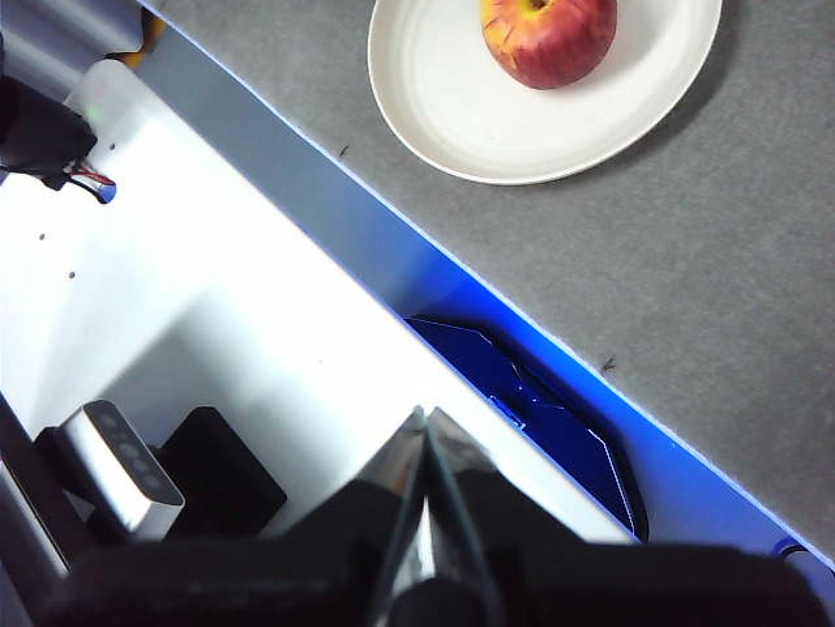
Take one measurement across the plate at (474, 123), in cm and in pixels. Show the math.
Real size ≈ 18.0 cm
Edge pixels: (373, 92), (684, 92)
Apparent size = 684 - 373 = 311 px
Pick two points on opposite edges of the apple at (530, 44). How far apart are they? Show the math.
Real size ≈ 6.5 cm
Edge pixels: (487, 44), (609, 44)
Apparent size = 609 - 487 = 122 px
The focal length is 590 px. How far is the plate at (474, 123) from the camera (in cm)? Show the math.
Distance from the camera = focal length × real size / apparent size = 590 × 18.0 / 311 = 34.1 cm
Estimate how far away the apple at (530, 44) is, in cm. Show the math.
Distance from the camera = focal length × real size / apparent size = 590 × 6.5 / 122 = 31.4 cm
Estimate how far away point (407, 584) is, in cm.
10.1
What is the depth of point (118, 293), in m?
0.437
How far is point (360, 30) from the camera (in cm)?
40.4
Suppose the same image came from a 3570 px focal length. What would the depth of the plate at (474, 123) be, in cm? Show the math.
Distance from the camera = focal length × real size / apparent size = 3570 × 18.0 / 311 = 206.6 cm
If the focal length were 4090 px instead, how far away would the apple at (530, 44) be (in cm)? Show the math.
Distance from the camera = focal length × real size / apparent size = 4090 × 6.5 / 122 = 217.9 cm
